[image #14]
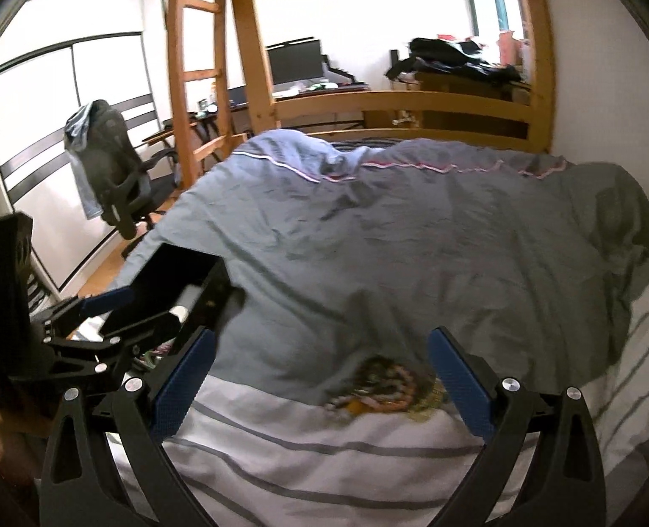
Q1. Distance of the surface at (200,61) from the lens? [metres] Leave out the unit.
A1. 1.617

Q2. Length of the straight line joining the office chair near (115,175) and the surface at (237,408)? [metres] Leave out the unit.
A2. 1.520

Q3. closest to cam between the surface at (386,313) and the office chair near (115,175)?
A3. surface at (386,313)

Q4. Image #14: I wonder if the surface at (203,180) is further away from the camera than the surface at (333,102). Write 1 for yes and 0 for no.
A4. 0

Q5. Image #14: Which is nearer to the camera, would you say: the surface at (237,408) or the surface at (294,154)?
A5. surface at (237,408)

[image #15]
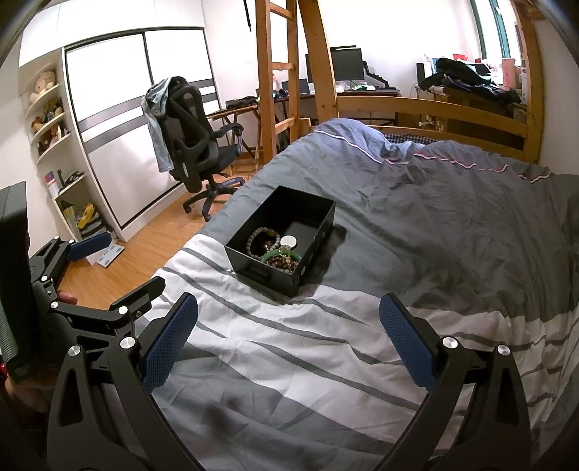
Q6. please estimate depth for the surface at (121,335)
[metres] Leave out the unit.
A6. 0.102

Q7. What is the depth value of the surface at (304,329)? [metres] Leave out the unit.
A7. 0.269

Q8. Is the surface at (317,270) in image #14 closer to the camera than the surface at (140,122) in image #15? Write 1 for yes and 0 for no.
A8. 1

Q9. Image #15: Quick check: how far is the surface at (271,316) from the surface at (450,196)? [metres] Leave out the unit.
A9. 0.471

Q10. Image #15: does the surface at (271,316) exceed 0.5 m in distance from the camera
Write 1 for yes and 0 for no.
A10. 0

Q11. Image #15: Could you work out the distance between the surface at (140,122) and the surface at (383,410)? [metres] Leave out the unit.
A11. 2.382

